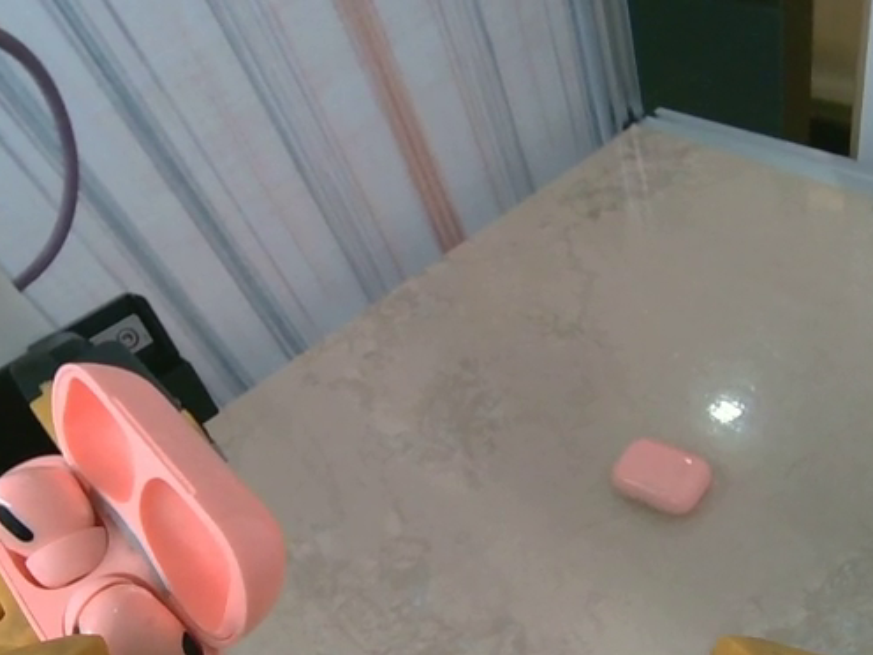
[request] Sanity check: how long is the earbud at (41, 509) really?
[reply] about 2.1 cm
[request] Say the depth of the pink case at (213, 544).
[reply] about 10.3 cm
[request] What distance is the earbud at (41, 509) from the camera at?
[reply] about 11.4 cm
